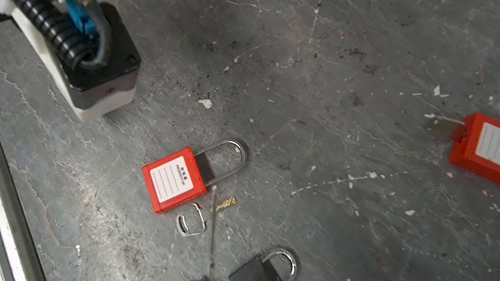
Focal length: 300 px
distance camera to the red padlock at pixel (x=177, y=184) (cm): 24
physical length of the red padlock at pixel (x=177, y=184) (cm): 9
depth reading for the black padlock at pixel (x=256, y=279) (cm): 22
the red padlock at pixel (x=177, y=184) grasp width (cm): 4
